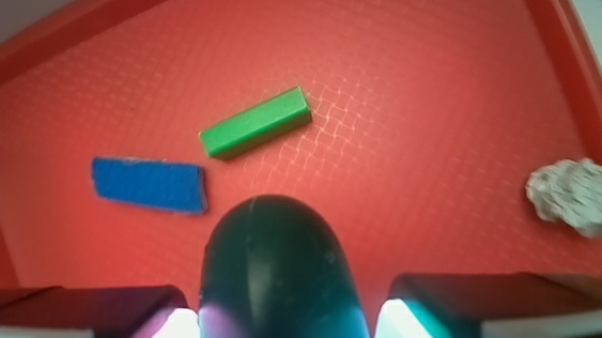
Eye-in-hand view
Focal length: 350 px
What is the distance between the crumpled white wad at (579, 196) and the green block at (256, 121), measured point to point in cm?
17.3 centimetres.

real length of the green block in cm?
6.2 centimetres.

Camera distance of the blue sponge in cm?
21.4 centimetres.

